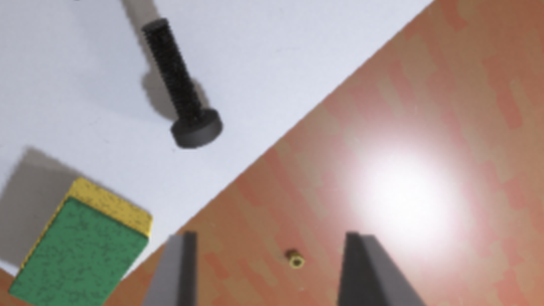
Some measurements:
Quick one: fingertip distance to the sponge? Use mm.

262mm.

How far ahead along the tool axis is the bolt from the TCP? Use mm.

200mm.

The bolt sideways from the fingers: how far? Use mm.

29mm to the left.

